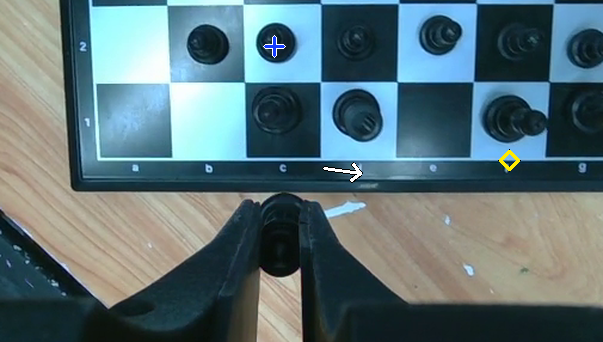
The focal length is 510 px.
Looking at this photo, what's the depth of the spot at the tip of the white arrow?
8.5 inches.

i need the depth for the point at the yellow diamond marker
8.4 inches.

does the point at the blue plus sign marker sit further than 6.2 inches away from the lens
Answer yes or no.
Yes.

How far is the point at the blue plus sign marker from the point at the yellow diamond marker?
4.3 inches.

